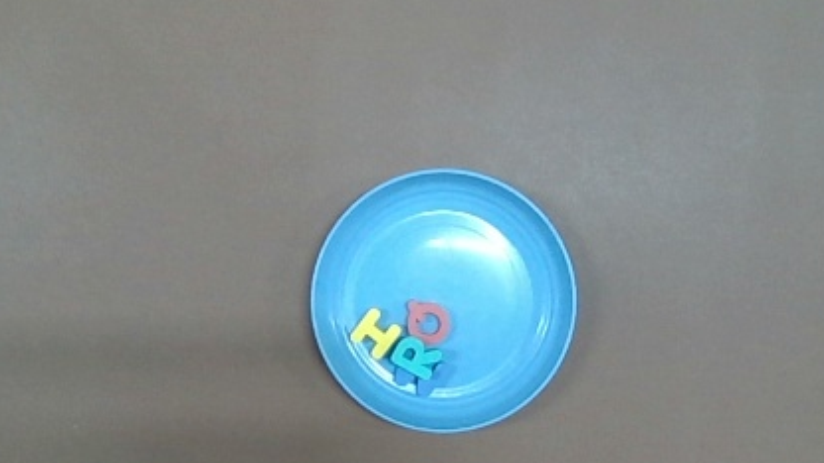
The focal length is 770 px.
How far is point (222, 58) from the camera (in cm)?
58.6
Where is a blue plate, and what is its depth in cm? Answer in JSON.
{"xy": [442, 297], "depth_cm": 58.9}
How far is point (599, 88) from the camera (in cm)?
57.8
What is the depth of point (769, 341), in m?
0.589
